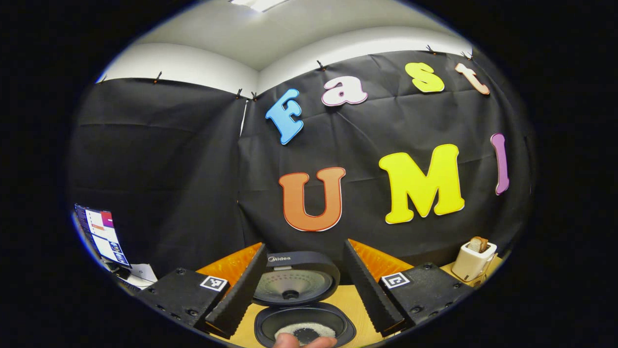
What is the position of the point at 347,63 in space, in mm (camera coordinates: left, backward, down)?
(-218, -658, -712)

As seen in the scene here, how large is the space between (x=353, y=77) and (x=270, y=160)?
2.052 feet

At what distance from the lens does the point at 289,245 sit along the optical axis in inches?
23.03

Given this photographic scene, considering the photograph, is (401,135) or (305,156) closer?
(401,135)

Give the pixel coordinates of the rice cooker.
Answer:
[300,311]

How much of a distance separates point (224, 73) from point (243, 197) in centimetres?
145.7

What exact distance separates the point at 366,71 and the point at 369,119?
1.145ft

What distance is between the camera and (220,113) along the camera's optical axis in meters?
0.72

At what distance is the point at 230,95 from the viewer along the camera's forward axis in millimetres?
782

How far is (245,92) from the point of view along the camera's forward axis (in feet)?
2.92

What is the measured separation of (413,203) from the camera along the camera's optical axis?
442 mm

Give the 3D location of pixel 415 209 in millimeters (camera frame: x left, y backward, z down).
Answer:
(-365, -437, 135)

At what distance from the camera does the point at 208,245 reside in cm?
52.6

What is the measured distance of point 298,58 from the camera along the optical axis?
1.14 metres

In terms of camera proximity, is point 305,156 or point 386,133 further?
point 305,156

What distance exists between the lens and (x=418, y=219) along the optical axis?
1.399 ft

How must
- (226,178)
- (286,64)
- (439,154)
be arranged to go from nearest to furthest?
(439,154), (226,178), (286,64)

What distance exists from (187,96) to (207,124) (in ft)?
0.77
